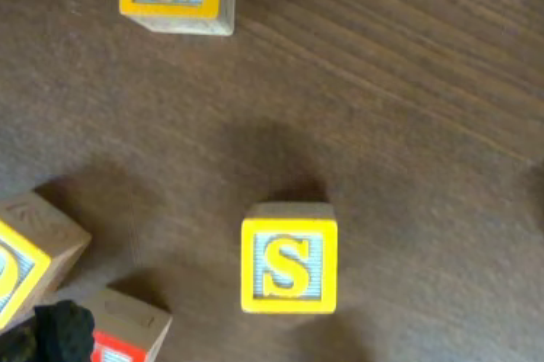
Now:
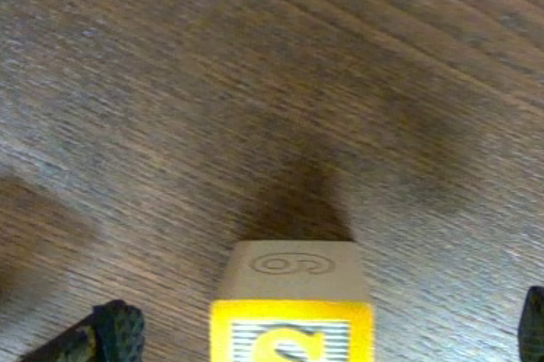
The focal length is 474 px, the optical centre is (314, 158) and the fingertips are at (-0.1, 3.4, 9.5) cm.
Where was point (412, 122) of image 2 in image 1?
[365, 126]
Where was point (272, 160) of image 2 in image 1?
[277, 150]
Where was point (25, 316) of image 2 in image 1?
[110, 256]
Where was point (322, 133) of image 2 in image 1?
[308, 133]
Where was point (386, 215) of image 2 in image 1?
[350, 185]
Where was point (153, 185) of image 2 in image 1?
[200, 167]
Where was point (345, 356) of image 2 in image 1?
[320, 256]
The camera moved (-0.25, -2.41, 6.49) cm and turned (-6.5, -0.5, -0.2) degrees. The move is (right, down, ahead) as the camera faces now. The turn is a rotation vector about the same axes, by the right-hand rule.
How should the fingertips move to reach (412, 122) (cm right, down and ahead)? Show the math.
Same point in image 1: (365, 126)
Lens distortion: small
Without the rotation = (365, 126) rotated by (6.5, 0.5, 0.2) degrees = (370, 71)
Disparity in y = 71 − 122 = -51 px
Pixels from centre = 71 − 158 = -87 px
Depth = (focal length × move down − pixels from centre × move ahead) / disparity = (474 × (-2.41) − (-87) × 6.49) / (-51) = (-1142.34 − (-564.63)) / (-51) = -577.71 / (-51) = 11.3 cm
Right of the camera = (x − centre x) × depth / focal length = (412 − 314) × 11.3 / 474 = 2.3 cm
Down from the camera = (y − centre y) × depth / focal length = (122 − 158) × 11.3 / 474 = -0.9 cm
Offset = (right, down, depth) − fingertips = (2.3, -0.9, 11.3) − (-0.1, 3.4, 9.5) = (2.4, -4.3, 1.8) cm
Is that point where the fingertips would close? no
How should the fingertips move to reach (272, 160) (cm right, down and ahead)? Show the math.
Same point in image 1: (277, 150)
Lens distortion: small
Without the rotation = (277, 150) rotated by (6.5, 0.5, 0.2) degrees = (281, 96)
Disparity in y = 96 − 160 = -64 px
Pixels from centre = 96 − 158 = -62 px
Depth = (focal length × move down − pixels from centre × move ahead) / disparity = (474 × (-2.41) − (-62) × 6.49) / (-64) = (-1142.34 − (-402.38)) / (-64) = -739.96 / (-64) = 11.6 cm
Right of the camera = (x − centre x) × depth / focal length = (272 − 314) × 11.6 / 474 = -1.0 cm
Down from the camera = (y − centre y) × depth / focal length = (160 − 158) × 11.6 / 474 = 0.0 cm
Offset = (right, down, depth) − fingertips = (-1.0, 0.0, 11.6) − (-0.1, 3.4, 9.5) = (-0.9, -3.4, 2.1) cm
Is that point where the fingertips would close? no
